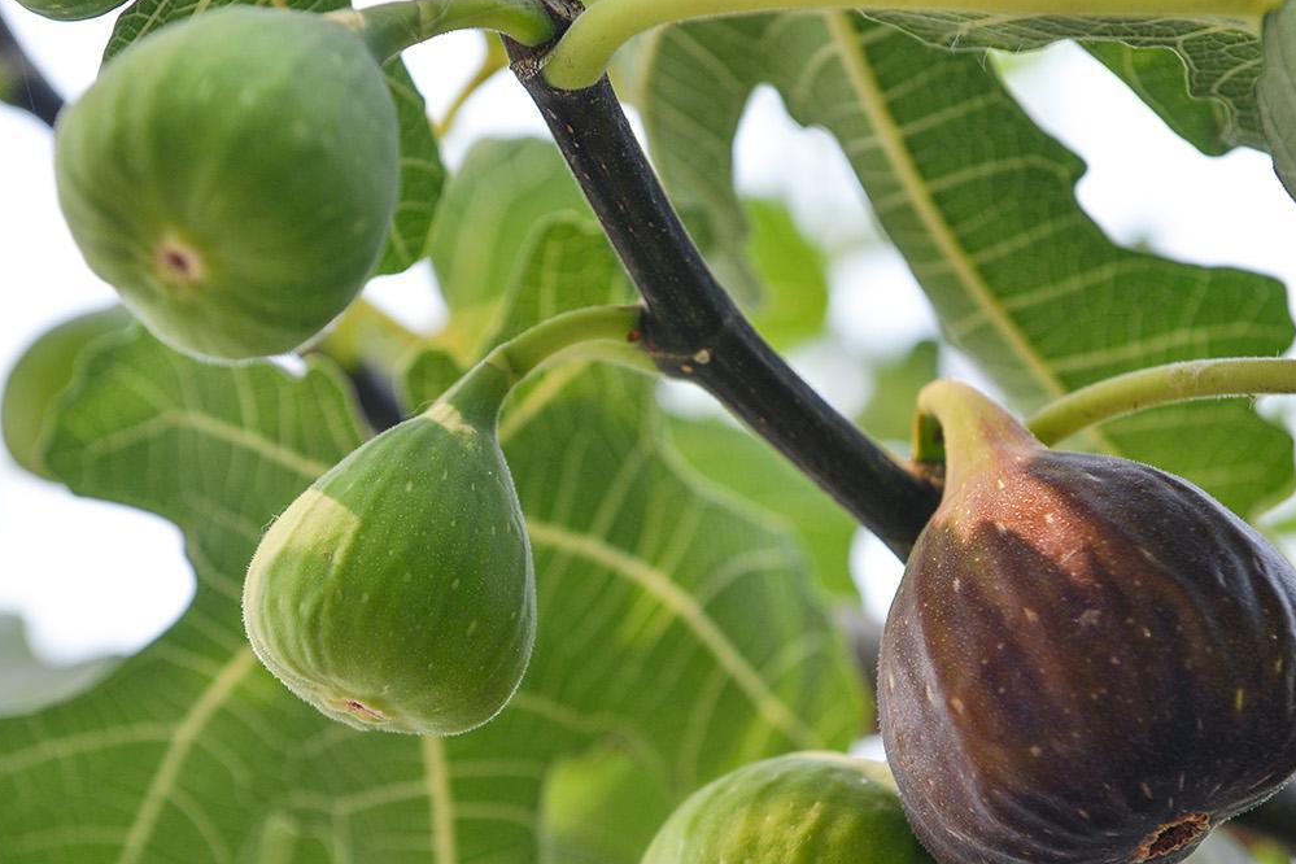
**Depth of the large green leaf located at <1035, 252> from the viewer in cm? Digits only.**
37.7

